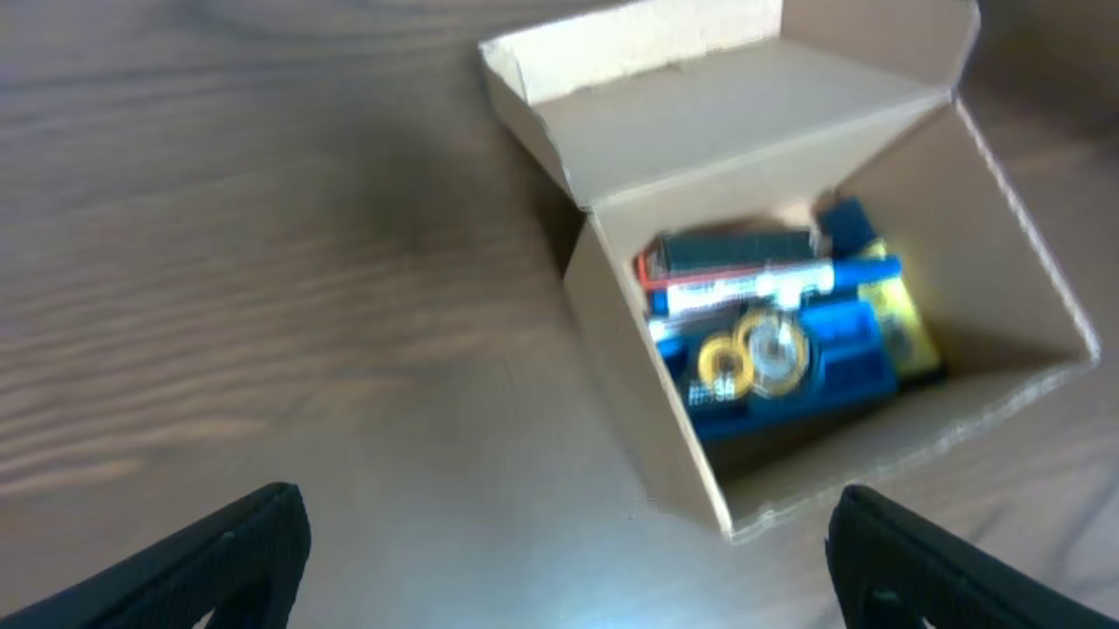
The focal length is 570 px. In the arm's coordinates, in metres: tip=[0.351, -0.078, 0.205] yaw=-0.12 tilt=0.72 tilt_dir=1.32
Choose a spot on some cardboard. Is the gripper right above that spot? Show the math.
Cardboard: pixel (712, 110)
Where the gripper would land: (515, 480)
Error right in the image ≈ 0.092 m
Error up in the image ≈ 0.183 m
Image right, in the arm's axes = (cos(yaw), sin(yaw)) = (cos(-0.12), sin(-0.12)) = (0.993, -0.120)
Image up, in the arm's axes = (-sin(yaw), cos(yaw)) = (0.120, 0.993)
Move = error right · image right + error up · image up = 0.092 · (0.993, -0.120) + 0.183 · (0.120, 0.993) = (0.113, 0.171) m
New position = tip + move = (0.351, -0.078) + (0.113, 0.171) = (0.464, 0.093) m
Distance to move = √(0.113² + 0.171²) = 0.205 m
Lined up (within 0.02 m)? 0.205 ≥ 0.02, so no
